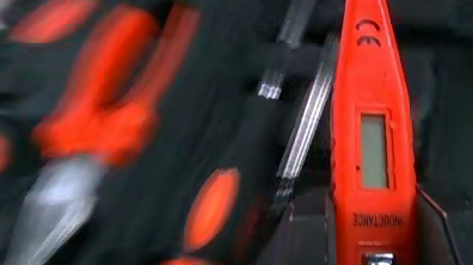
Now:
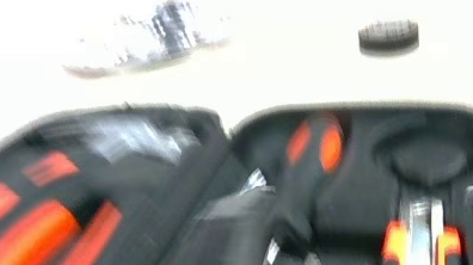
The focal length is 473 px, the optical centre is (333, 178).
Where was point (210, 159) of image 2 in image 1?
out of view
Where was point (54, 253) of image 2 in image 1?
[140, 50]
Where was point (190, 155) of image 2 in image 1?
out of view
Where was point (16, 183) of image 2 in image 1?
out of view
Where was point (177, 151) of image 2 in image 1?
out of view
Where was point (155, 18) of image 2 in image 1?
out of view
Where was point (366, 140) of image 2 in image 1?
out of view
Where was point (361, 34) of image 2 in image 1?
out of view
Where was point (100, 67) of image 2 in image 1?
out of view
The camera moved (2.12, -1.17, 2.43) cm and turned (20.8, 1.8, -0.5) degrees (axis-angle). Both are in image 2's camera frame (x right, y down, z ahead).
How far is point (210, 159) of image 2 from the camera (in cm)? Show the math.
In image 1: out of view, so can't triangulate
Depth by eye: about 23.0 cm
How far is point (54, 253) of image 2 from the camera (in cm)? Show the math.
In image 1: (140, 50)
Lens distortion: small
With the camera's turn undone = (140, 50) rotated by (-20.8, -1.8, 0.5) degrees = (129, 223)
Disparity in x = 129 - 54 = 75 px
Pixels from centre = 129 - 333 = -204 px
Depth = (focal length * move right - pixels from centre * move ahead) / disparity = (473 * 2.12 - (-204) * 2.43) / 75 = (1002.76 - (-495.72)) / 75 = 1498.48 / 75 = 20.0 cm
